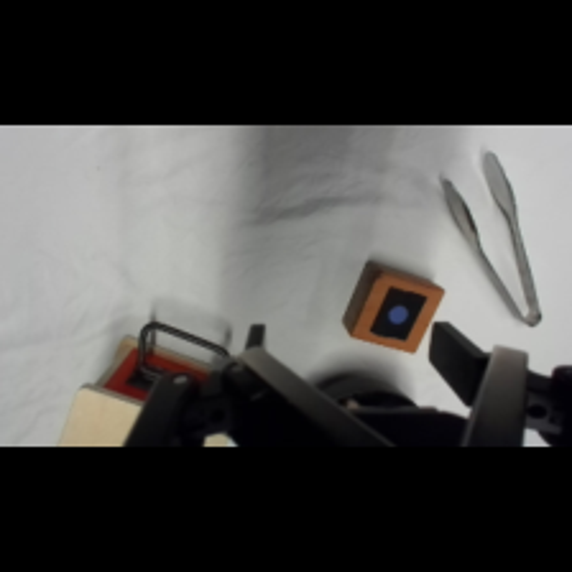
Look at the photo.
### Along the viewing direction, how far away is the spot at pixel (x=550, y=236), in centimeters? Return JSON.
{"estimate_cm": 38.6}

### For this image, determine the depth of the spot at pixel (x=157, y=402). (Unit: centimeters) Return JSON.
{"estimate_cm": 9.1}

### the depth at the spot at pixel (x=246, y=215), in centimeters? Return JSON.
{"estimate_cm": 35.4}

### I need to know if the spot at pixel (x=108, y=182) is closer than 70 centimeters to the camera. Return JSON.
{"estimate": true}

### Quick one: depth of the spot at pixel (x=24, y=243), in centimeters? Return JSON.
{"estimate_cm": 34.2}

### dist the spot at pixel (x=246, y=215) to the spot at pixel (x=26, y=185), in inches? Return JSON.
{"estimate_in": 9.1}

